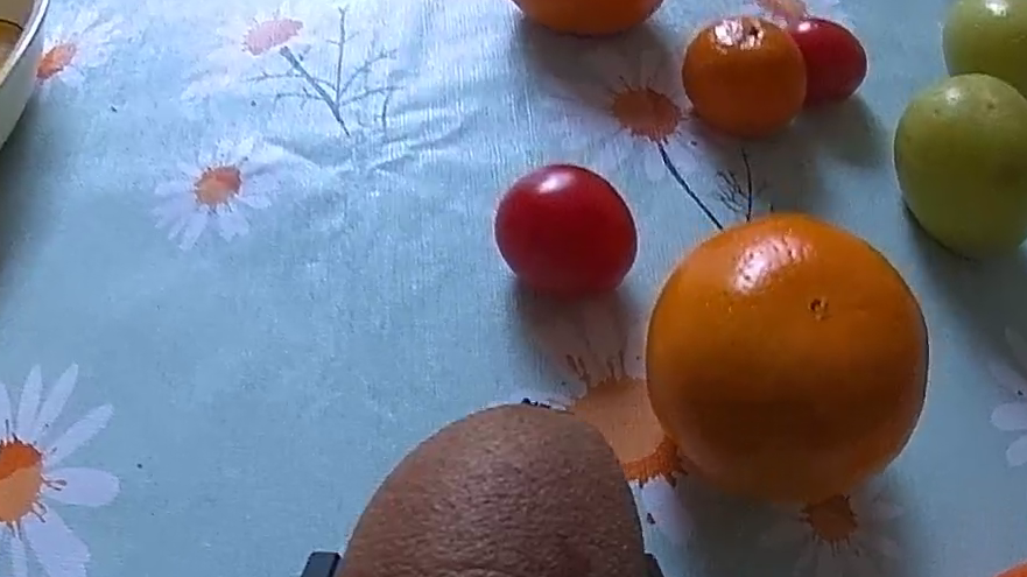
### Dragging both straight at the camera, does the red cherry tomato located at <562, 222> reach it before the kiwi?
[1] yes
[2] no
2

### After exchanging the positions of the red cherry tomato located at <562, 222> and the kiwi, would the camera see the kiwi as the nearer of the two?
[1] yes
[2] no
2

